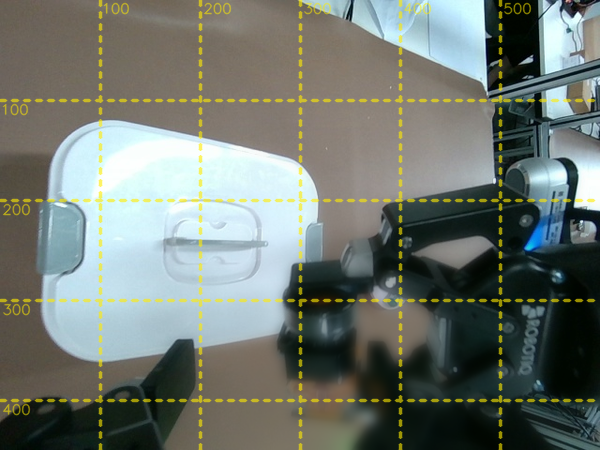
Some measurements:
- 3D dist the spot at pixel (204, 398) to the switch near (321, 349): 0.47 m.
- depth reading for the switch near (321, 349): 0.18 m.
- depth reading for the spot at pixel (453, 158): 1.11 m.
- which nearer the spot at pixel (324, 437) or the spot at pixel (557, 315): The spot at pixel (557, 315).
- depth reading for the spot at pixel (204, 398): 0.57 m.
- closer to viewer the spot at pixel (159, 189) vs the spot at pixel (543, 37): The spot at pixel (159, 189).
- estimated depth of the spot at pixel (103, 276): 0.34 m.
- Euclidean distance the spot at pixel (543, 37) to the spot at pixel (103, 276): 2.18 m.
